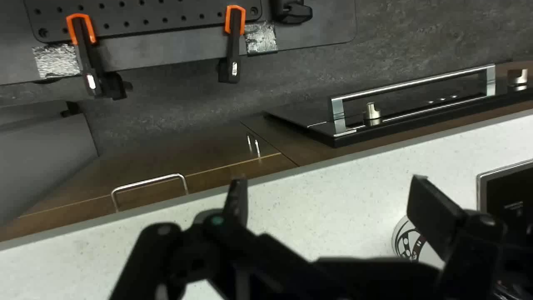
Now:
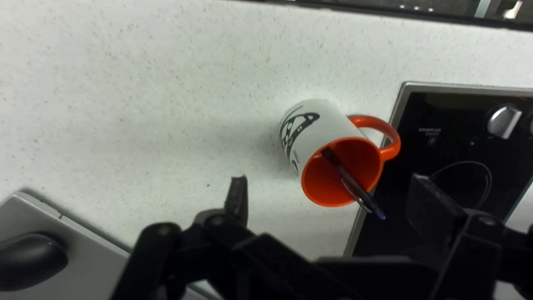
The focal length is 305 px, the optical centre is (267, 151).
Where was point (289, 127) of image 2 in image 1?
[405, 242]
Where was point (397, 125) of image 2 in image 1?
[486, 209]
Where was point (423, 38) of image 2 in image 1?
[480, 140]
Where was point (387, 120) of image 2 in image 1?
[475, 207]
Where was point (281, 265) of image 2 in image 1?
on the gripper
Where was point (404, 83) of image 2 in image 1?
[478, 176]
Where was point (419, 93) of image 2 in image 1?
[494, 179]
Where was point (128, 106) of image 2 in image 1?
hidden
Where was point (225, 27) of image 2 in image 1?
[337, 183]
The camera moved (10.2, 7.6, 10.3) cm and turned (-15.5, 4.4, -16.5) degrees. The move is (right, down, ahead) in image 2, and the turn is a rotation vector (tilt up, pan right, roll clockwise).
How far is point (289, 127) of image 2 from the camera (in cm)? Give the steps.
Same point in image 1: (405, 242)
Lens distortion: small
Without the rotation = (405, 242) rotated by (15.5, -4.4, 16.5) degrees = (354, 186)
Parallax in x = 354 - 289 = 65 px
Pixels from centre = 354 - 267 = 87 px
Depth = (focal length × move right - pixels from centre × move ahead) / parallax = (305 × 10.2 - 87 × 10.3) / 65 = (3111 - 896.1) / 65 = 2214.9 / 65 = 34.1 cm
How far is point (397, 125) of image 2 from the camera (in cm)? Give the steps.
Same point in image 1: (486, 209)
Lens distortion: small
Without the rotation = (486, 209) rotated by (15.5, -4.4, 16.5) degrees = (433, 178)
Parallax in y = 178 - 125 = 53 px
Pixels from centre = 178 - 151 = 27 px
Depth = (focal length × move down - pixels from centre × move ahead) / parallax = (305 × 7.6 - 27 × 10.3) / 53 = (2318 - 278.1) / 53 = 2039.9 / 53 = 38.5 cm
